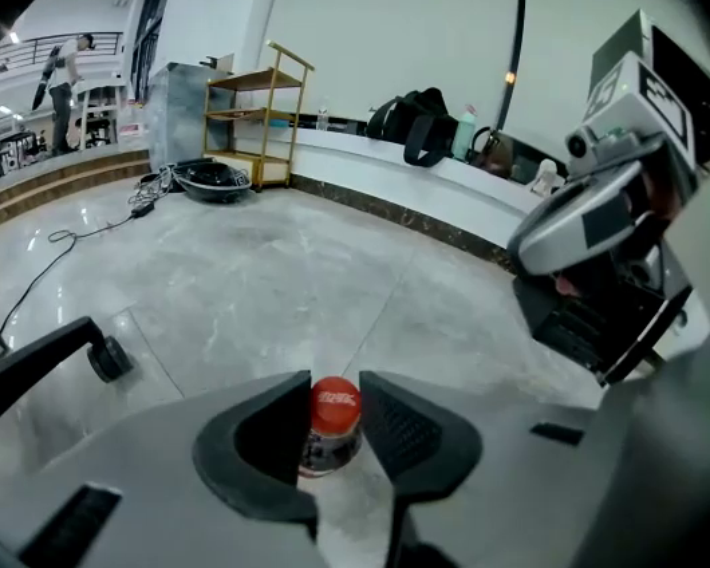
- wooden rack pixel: x=259, y=110
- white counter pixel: x=347, y=158
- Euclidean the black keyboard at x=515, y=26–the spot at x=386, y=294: Not in this picture.
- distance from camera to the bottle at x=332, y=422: 3.8 inches.
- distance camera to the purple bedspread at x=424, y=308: Purple bedspread not found.
